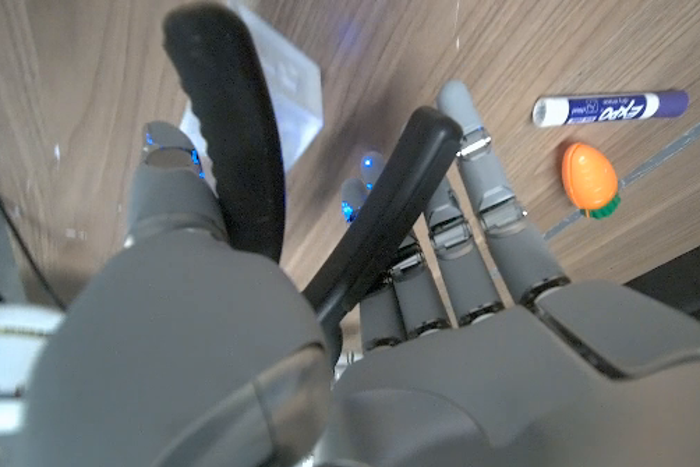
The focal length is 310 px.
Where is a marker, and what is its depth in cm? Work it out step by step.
Position in the image: (611, 108)
Edge pixels: (531, 113), (688, 101)
Apparent span = sqrt((688 - 531)^2 + (113 - 101)^2) = 157 px
Actual span: about 11.9 cm
Depth = focal length * actual span / apparent span = 310 * 11.9 / 157 = 23.5 cm
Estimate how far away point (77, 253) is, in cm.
27.9
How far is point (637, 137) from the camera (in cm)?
27.6
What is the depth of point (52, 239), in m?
0.262
